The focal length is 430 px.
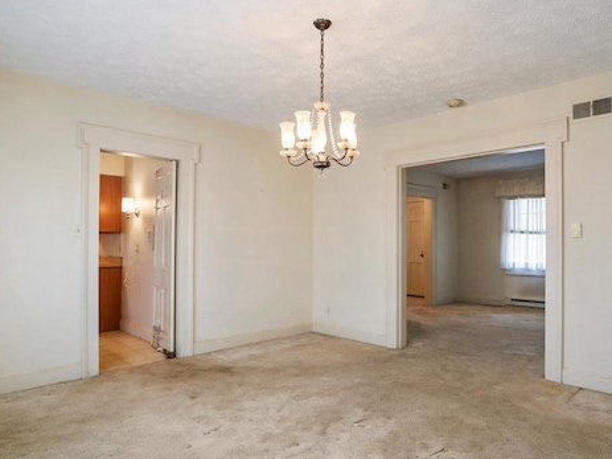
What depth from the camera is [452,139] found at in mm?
4445

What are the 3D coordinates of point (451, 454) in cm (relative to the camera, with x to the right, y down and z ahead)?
(86, 132, 242)

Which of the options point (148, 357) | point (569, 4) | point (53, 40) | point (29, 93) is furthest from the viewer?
point (148, 357)

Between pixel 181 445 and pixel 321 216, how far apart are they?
3.68m

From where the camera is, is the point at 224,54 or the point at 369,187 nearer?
the point at 224,54

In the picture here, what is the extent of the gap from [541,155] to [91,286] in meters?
6.30

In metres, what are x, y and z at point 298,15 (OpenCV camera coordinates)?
(-0.04, -1.31, 2.68)

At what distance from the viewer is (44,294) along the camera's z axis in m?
3.91

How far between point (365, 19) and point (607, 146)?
91.3 inches

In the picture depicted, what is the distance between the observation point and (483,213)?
866 centimetres

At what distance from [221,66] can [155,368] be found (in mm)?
2905

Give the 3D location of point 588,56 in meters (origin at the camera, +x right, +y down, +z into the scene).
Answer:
(2.14, -1.31, 3.10)

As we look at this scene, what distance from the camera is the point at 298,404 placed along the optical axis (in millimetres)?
3278

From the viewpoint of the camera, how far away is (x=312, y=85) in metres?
3.84

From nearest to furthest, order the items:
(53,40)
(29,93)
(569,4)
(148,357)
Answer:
(569,4), (53,40), (29,93), (148,357)

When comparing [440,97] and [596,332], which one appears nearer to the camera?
[596,332]

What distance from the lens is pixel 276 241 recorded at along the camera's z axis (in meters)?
5.57

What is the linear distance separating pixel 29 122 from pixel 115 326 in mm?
3294

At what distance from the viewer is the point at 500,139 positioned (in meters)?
4.05

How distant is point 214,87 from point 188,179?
119cm

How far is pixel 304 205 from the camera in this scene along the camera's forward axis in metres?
5.89

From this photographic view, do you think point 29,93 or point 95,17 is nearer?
point 95,17

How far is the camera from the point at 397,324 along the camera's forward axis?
4.93 m
